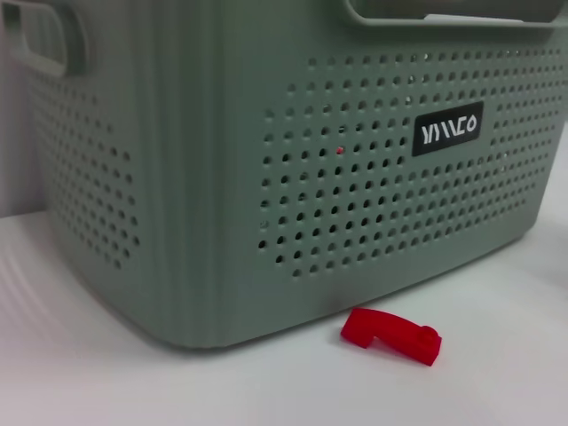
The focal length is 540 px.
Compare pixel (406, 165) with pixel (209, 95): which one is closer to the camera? Pixel (209, 95)
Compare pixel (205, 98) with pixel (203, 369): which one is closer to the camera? Pixel (205, 98)
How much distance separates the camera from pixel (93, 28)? 9.1 inches
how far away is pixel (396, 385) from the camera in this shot 10.1 inches
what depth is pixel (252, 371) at 10.3 inches
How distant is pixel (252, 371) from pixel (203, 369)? 0.9 inches
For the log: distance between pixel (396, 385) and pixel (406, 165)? 4.4 inches
